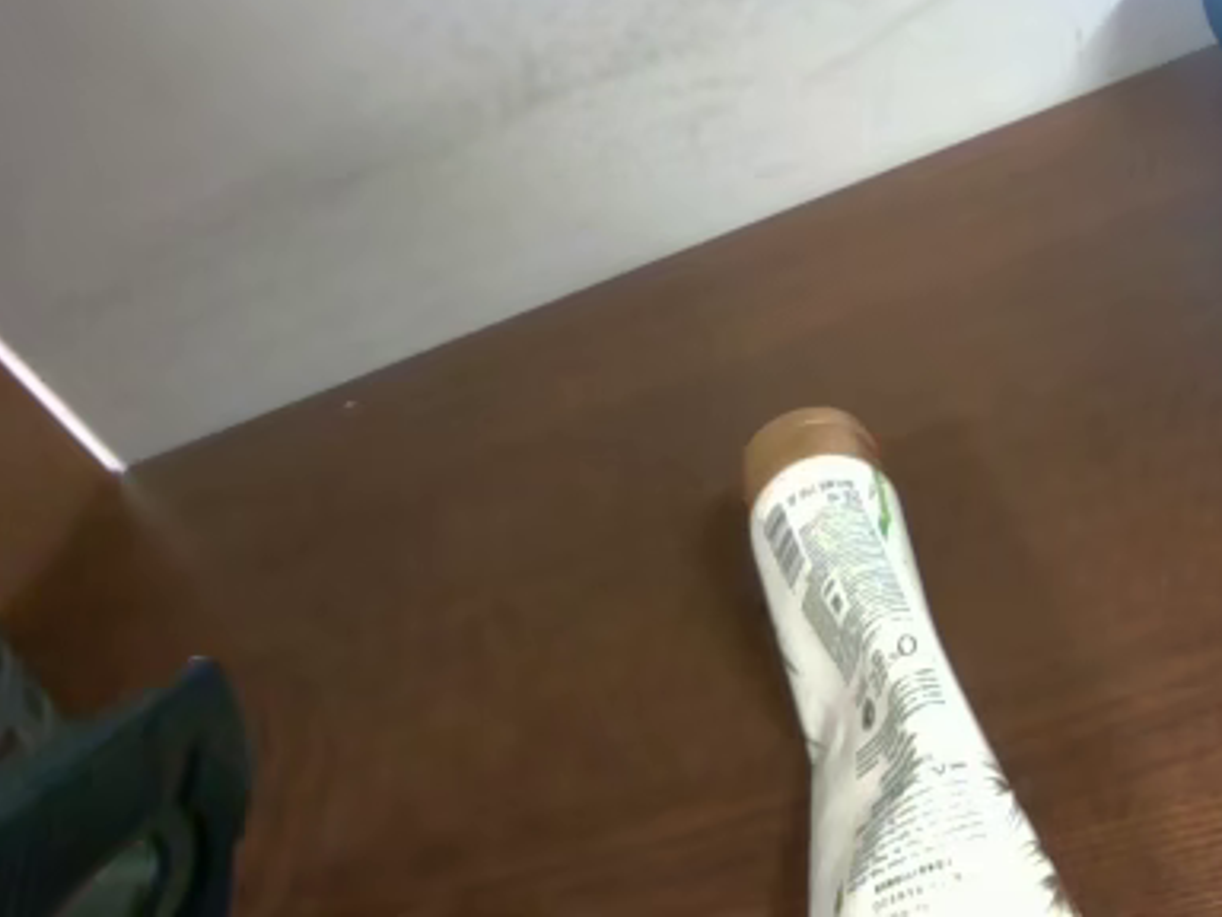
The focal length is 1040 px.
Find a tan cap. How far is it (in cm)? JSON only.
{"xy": [806, 434], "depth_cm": 33.3}
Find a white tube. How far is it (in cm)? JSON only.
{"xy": [927, 848], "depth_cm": 21.4}
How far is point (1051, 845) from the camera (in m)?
0.246
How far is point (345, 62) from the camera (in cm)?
58.1
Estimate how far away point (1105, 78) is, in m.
0.587
